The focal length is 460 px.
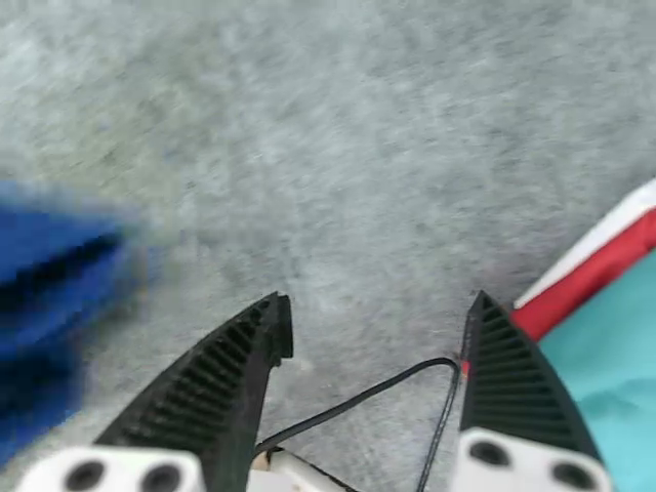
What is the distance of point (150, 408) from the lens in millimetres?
87

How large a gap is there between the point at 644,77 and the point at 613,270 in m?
0.087

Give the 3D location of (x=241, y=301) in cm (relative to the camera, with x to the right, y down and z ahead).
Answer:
(-4.2, 3.3, 24.4)

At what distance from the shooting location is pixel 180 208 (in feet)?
0.754

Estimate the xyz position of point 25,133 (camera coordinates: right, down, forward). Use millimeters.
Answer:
(-141, -50, 221)

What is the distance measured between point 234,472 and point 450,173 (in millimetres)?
170

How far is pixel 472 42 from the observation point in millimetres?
202

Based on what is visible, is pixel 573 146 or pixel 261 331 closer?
pixel 261 331

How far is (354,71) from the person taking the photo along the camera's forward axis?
0.207m

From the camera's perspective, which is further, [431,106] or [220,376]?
[431,106]

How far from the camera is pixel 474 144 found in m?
0.216

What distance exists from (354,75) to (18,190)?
0.173 m

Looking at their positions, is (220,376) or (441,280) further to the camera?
(441,280)

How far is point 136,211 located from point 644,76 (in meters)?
0.242

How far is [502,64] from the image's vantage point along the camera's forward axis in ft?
0.671

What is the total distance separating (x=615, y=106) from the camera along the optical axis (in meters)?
0.208

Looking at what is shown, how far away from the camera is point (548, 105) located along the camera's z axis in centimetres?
21.0
